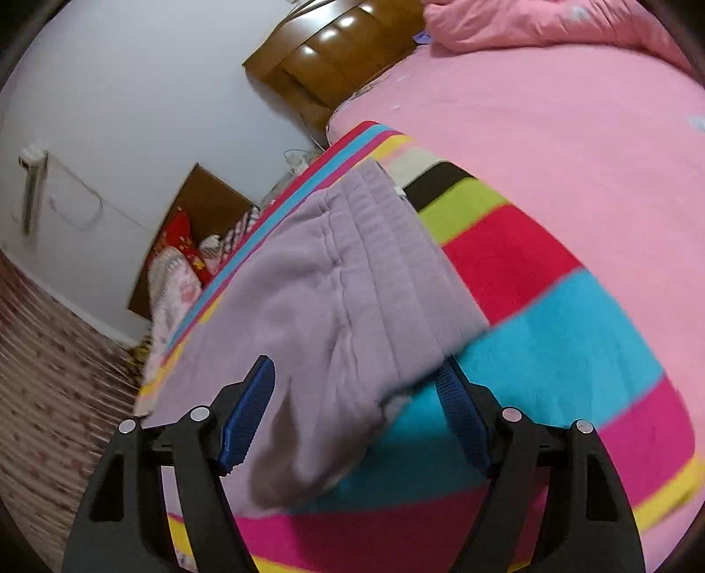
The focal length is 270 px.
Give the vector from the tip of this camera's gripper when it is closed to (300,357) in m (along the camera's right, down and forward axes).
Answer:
(-0.031, 0.000, 0.019)

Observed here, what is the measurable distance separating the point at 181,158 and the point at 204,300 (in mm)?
1316

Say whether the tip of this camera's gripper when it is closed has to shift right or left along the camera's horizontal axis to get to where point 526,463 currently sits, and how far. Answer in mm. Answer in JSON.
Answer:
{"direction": "right", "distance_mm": 43}

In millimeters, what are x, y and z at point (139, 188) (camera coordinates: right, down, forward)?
(-1400, -670, 1275)

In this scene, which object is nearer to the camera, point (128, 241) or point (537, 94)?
point (537, 94)

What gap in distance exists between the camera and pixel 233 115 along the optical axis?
118.6cm

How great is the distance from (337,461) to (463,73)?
0.738 m

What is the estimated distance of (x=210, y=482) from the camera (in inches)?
1.80

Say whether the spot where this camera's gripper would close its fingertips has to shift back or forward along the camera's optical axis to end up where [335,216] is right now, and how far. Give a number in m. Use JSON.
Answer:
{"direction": "forward", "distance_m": 0.063}

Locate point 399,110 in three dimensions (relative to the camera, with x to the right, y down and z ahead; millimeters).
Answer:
(114, -451, 565)

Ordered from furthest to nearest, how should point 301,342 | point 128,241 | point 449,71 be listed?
point 128,241 → point 449,71 → point 301,342

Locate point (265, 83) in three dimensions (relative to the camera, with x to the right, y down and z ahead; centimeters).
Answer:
(-45.6, -106.7, 103.8)

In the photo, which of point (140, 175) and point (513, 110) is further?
point (140, 175)

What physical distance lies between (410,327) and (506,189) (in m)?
0.215

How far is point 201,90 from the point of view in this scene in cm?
102.3

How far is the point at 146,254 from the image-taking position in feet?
5.189

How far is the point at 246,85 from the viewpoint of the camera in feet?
3.563

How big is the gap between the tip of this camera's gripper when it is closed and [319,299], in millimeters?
50

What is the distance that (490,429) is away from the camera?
66mm

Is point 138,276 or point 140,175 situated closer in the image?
point 140,175

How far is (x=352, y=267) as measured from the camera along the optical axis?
156mm

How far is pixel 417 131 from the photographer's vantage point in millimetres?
441

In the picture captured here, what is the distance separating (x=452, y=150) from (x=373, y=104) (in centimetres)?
58.5

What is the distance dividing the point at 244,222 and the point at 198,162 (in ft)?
1.640

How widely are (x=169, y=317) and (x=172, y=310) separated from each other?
3.70 inches

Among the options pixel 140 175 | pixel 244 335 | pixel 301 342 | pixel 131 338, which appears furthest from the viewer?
pixel 131 338

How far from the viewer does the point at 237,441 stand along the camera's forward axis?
0.069 metres
